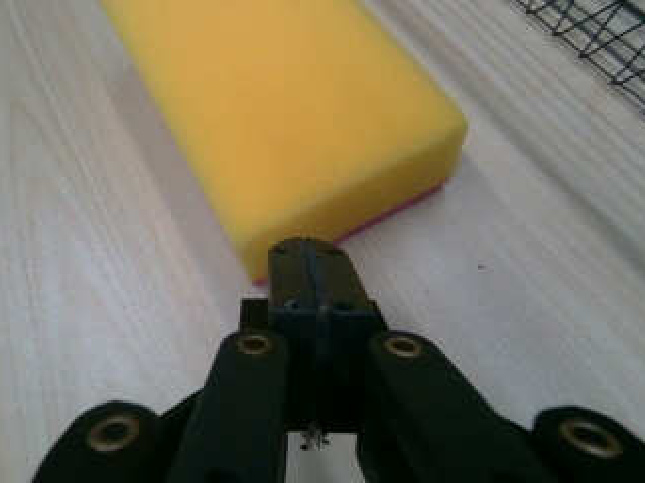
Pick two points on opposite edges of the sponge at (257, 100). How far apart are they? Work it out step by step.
True size ~ 6.8 cm
Edge pixels: (177, 145), (386, 31)
Size in the image = sqrt((386 - 177)**2 + (145 - 31)**2) = 238 px
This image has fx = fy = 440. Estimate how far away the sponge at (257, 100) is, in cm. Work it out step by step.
Distance = focal length * true size / size in the image = 440 * 6.8 / 238 = 12.6 cm
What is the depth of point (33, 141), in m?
0.166
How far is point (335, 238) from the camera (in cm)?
12.8
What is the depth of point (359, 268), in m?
0.129
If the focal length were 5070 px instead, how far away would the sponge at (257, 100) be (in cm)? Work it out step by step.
Distance = focal length * true size / size in the image = 5070 * 6.8 / 238 = 144.9 cm
